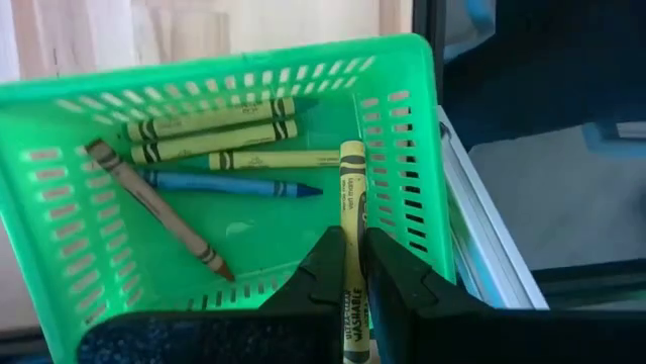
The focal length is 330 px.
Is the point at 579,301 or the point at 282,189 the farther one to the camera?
the point at 579,301

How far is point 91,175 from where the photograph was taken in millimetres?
138

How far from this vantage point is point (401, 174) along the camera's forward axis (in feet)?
0.499

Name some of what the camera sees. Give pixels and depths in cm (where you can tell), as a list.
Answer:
- yellow crayon [352,248]
- green tray [404,151]: 14.7 cm

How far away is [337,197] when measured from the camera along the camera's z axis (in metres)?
0.178

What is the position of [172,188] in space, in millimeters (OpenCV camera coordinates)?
(-73, 2, 154)

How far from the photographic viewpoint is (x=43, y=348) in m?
0.155

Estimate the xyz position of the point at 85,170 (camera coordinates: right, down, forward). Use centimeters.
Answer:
(-10.0, -0.6, 13.5)

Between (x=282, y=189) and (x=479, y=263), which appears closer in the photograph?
(x=479, y=263)

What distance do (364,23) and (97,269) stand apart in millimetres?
172

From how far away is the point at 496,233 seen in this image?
0.138 meters

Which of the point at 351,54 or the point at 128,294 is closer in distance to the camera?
the point at 351,54

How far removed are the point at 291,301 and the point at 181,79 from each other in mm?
84

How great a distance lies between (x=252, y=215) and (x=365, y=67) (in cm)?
9.2

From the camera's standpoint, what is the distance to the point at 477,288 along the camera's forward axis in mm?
136

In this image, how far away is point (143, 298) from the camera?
0.158 metres

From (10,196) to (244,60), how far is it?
0.086m

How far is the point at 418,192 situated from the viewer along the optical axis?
0.145 meters
